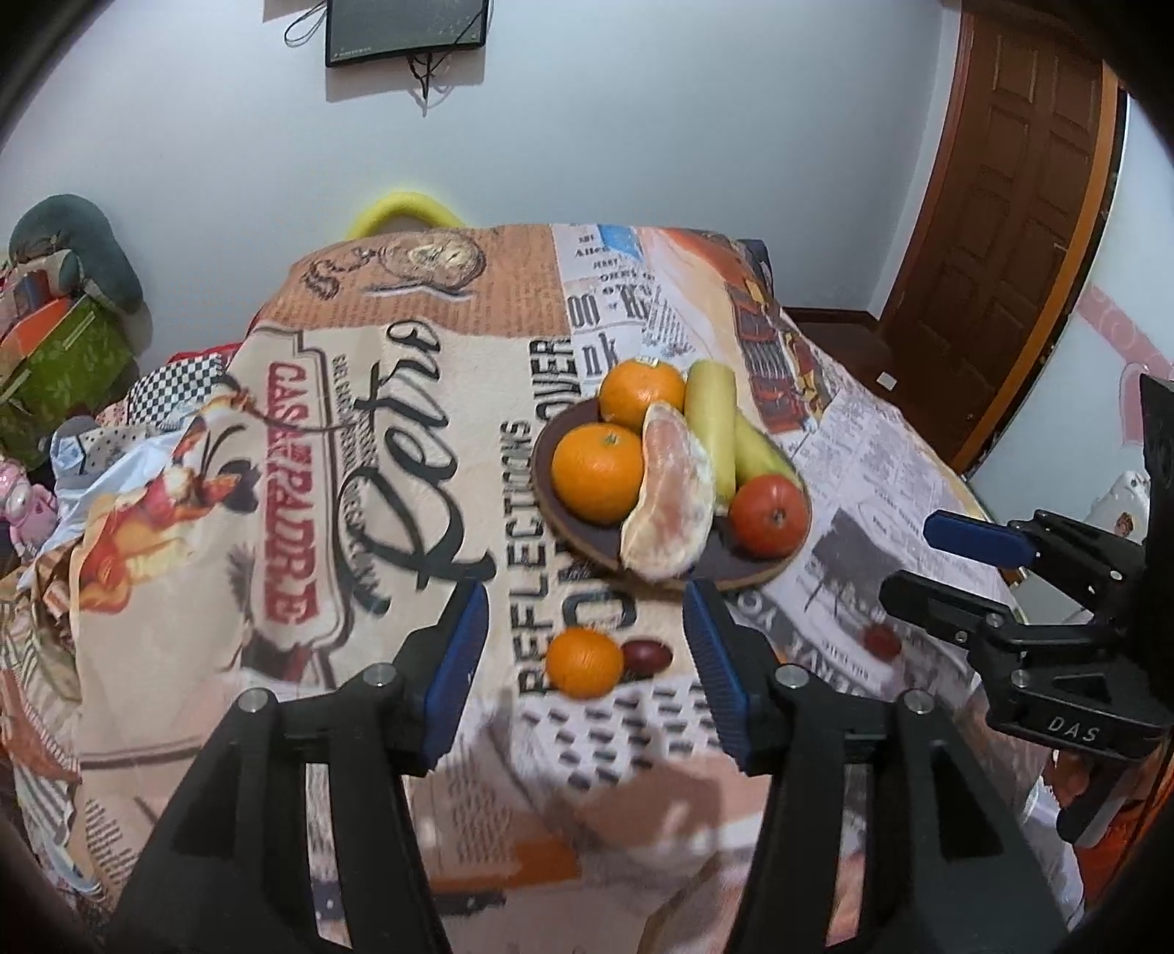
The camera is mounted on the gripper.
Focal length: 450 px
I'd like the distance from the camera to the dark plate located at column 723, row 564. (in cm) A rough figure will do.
26 cm or so.
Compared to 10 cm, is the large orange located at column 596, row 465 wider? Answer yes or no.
no
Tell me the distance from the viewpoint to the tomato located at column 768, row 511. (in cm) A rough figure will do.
The camera is 24 cm from the tomato located at column 768, row 511.
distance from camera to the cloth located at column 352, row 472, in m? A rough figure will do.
0.28 m.
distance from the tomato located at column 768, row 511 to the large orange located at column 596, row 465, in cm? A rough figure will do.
About 10 cm.
